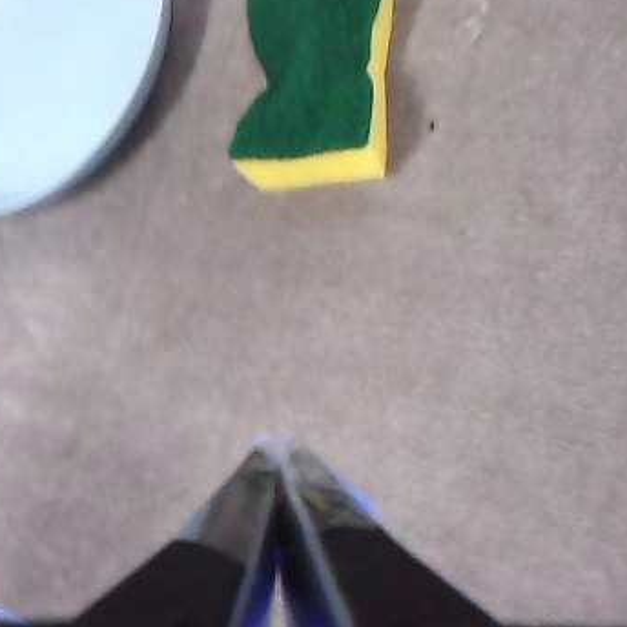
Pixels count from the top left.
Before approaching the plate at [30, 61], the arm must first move 144 mm to the left and 32 mm up.
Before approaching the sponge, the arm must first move 14 mm to the right and 17 mm up.
